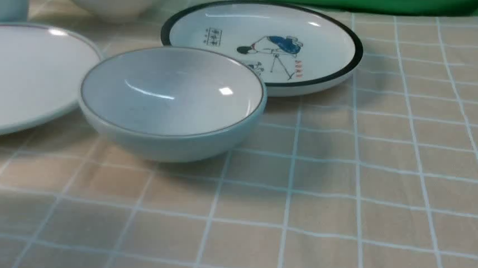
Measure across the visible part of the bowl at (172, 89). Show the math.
Real span ≈ 12.1 cm
Opposite edges: (80, 104), (266, 104)
Span in pixels = 266 - 80 = 186 px
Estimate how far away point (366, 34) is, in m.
0.559
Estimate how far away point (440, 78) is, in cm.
49.5
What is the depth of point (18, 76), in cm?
41.9
